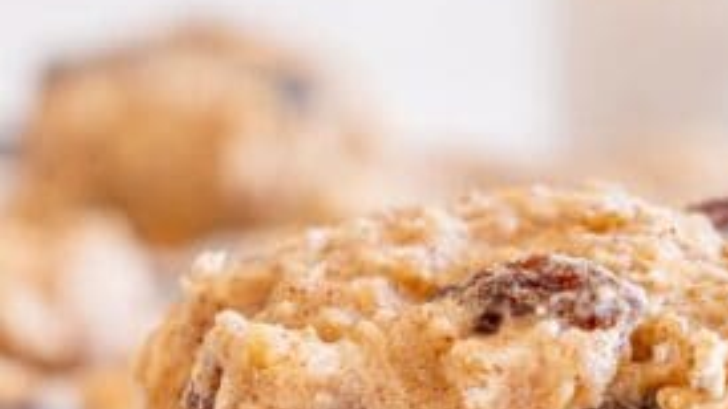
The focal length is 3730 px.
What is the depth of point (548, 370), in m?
0.274
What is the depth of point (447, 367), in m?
0.276
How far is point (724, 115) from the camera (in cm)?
67.4
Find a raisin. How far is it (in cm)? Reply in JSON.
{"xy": [548, 296], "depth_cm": 27.7}
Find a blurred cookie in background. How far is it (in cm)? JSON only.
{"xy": [203, 136], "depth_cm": 51.1}
